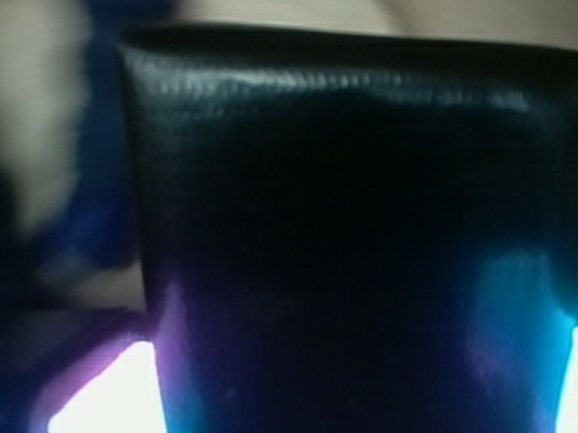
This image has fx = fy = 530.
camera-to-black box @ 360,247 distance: 7.2 cm.
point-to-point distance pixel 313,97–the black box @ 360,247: 2.1 cm.
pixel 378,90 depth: 6.6 cm.
